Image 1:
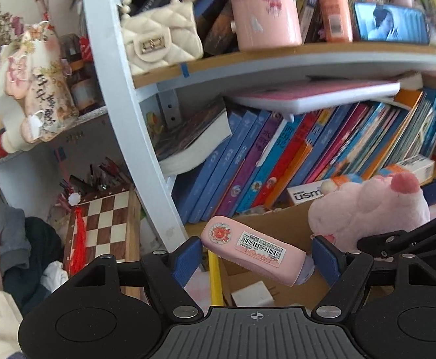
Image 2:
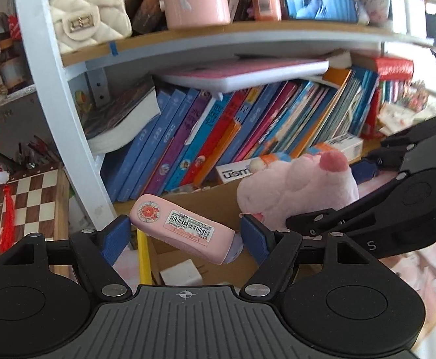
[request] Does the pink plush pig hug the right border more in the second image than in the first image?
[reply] no
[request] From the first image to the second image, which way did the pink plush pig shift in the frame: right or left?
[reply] left
